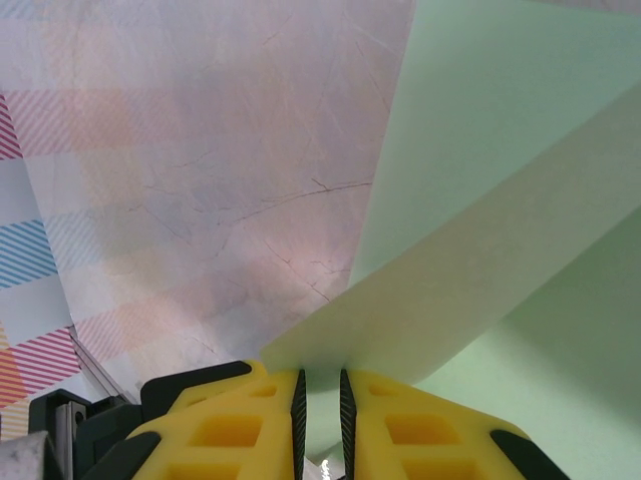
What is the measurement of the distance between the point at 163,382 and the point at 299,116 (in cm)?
10.6

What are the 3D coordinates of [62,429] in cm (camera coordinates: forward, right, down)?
(13.5, -9.0, 6.6)

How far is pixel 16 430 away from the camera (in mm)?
576

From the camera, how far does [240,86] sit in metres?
0.148

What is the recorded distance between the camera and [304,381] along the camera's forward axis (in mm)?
88

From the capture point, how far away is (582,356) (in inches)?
3.48

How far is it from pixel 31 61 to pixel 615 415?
45.5 cm

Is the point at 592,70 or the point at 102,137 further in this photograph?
the point at 102,137

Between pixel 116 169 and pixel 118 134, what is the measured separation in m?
0.030

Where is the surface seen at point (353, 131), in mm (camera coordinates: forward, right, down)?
(116, 10, -32)

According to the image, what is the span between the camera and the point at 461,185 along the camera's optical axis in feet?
0.312

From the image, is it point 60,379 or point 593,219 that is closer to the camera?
point 593,219

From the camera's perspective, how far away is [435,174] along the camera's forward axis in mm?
100

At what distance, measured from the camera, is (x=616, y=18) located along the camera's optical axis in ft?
0.226

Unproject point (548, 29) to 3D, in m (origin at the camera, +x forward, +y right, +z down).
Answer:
(0.076, 0.044, -0.041)

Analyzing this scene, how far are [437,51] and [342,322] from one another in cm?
6.7

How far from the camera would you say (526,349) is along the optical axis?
9.7 centimetres

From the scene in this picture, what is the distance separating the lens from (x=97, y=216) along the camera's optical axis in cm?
32.9

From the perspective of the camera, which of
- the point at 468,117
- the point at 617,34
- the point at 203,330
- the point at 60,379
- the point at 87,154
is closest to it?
the point at 617,34

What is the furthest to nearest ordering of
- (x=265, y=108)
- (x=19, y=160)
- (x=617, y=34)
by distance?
(x=19, y=160) > (x=265, y=108) > (x=617, y=34)

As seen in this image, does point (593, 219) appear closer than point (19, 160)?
Yes

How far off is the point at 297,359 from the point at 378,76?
3.02 inches

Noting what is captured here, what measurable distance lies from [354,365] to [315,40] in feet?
0.306
